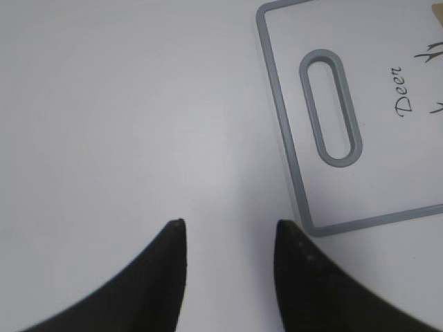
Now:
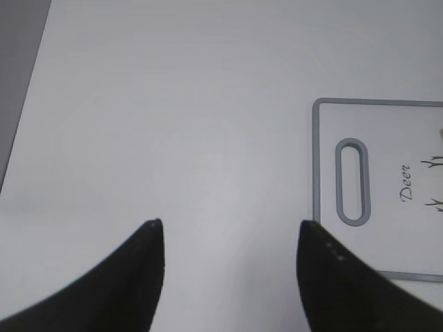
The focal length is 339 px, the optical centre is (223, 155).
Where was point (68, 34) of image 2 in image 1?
out of view
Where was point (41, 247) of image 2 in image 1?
out of view
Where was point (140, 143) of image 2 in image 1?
[41, 133]
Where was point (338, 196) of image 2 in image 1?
[315, 133]
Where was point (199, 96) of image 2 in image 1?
[100, 46]
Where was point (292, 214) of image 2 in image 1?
[263, 173]
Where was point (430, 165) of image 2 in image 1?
[427, 58]
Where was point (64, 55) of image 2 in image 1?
out of view
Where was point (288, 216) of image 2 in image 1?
[258, 176]
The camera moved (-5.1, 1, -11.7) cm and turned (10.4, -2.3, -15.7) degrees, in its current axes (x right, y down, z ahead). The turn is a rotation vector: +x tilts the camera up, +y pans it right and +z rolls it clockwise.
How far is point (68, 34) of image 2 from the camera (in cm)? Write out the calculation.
Same point in image 1: out of view, so can't triangulate
Depth by eye ≈ 53.1 cm
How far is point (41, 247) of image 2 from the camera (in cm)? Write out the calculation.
Same point in image 1: out of view, so can't triangulate
Depth by eye ≈ 44.4 cm
